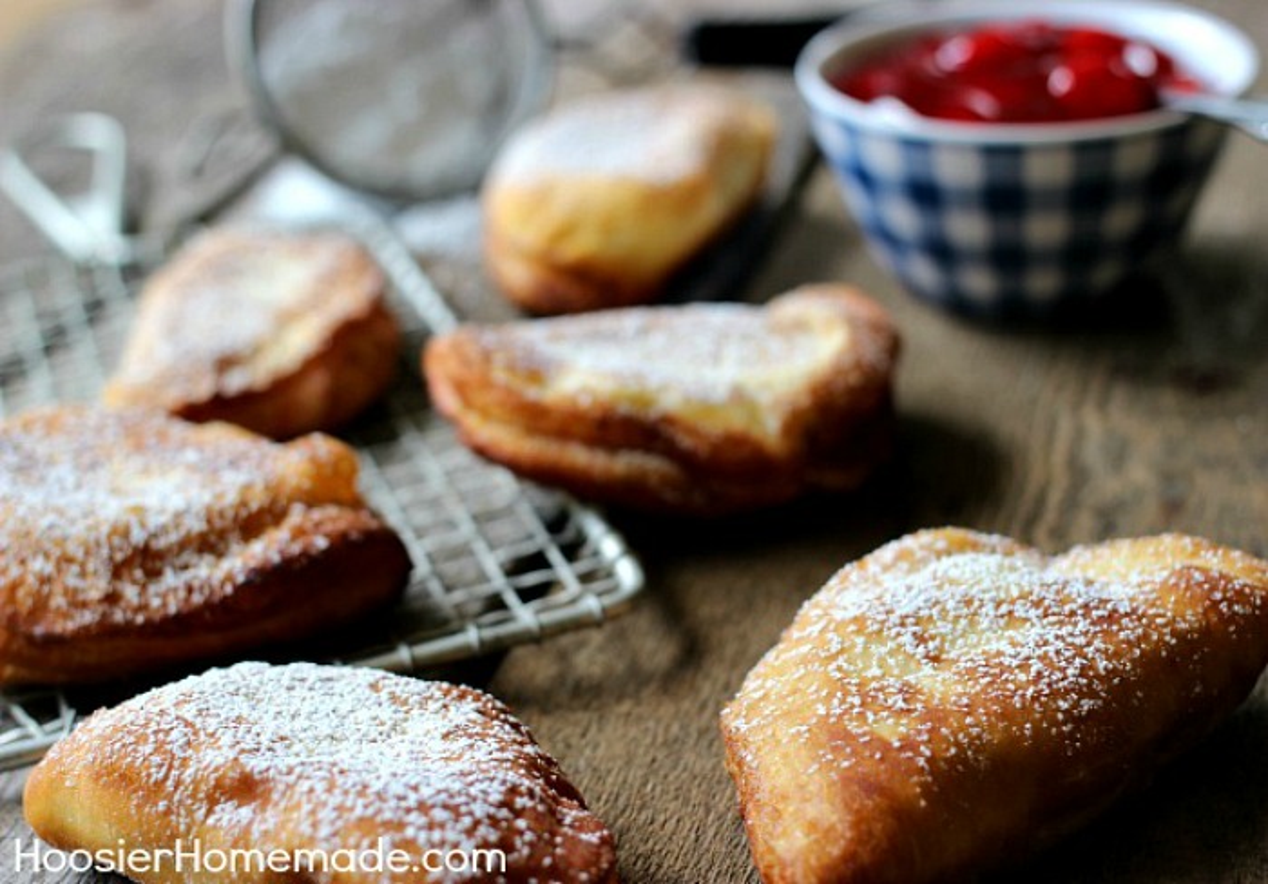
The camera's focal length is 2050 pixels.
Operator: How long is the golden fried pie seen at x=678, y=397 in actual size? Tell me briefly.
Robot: Probably 10.3 cm.
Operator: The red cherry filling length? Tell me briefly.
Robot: Maybe 9.2 cm.
